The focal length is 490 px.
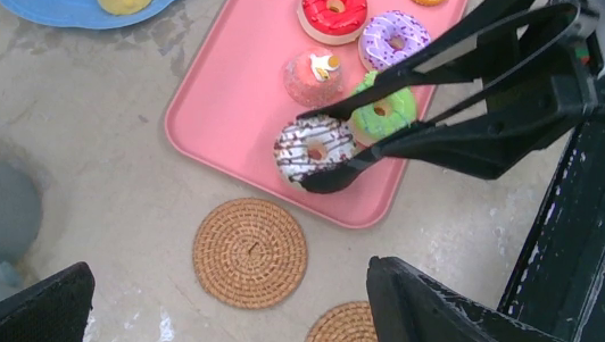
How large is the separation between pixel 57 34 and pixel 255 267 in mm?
296

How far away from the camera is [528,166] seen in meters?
0.496

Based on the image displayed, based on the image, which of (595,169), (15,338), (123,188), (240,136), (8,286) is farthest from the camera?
(595,169)

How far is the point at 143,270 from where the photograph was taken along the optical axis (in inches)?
16.23

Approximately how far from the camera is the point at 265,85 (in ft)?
1.557

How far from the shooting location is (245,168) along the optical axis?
1.473 feet

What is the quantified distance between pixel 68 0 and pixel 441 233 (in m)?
0.423

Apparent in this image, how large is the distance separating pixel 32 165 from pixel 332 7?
319 mm

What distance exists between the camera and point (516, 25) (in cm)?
28.2

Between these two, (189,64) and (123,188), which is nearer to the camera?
(123,188)

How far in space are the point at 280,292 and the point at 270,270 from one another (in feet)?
0.067

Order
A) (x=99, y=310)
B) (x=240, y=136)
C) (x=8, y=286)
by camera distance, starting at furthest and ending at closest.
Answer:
(x=240, y=136)
(x=99, y=310)
(x=8, y=286)

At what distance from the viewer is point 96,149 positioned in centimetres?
43.5

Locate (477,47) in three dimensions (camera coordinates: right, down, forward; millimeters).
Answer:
(104, -74, 304)

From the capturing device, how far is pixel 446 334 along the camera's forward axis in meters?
0.094

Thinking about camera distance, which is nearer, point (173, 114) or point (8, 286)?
point (8, 286)

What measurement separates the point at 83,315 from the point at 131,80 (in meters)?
0.366

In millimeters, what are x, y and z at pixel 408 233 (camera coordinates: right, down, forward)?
(97, 58, 458)

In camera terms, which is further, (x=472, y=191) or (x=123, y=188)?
(x=472, y=191)

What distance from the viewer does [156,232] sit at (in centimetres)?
42.3

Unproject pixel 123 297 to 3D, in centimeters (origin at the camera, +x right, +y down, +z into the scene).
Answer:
(-15.4, 10.8, 40.4)

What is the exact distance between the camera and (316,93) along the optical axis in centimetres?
45.7

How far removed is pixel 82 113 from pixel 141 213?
0.112 metres
